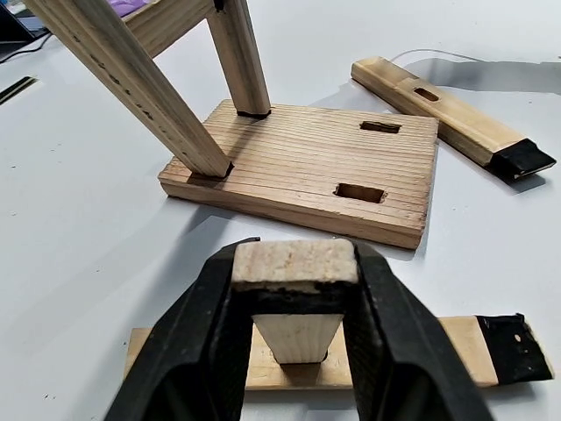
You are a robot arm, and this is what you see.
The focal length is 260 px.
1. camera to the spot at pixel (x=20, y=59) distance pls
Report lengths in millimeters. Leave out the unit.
535
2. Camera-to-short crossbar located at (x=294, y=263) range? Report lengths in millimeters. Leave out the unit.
69
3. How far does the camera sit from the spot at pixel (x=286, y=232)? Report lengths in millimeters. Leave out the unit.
208
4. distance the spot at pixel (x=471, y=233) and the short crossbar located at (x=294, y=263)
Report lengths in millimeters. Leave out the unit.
176
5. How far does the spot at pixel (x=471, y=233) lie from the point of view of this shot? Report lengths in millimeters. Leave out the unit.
190
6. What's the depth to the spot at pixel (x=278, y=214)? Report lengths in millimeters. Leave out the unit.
211
